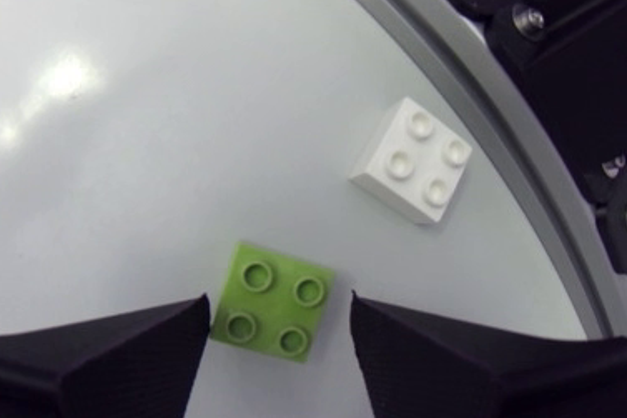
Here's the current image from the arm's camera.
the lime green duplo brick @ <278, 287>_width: 3 centimeters
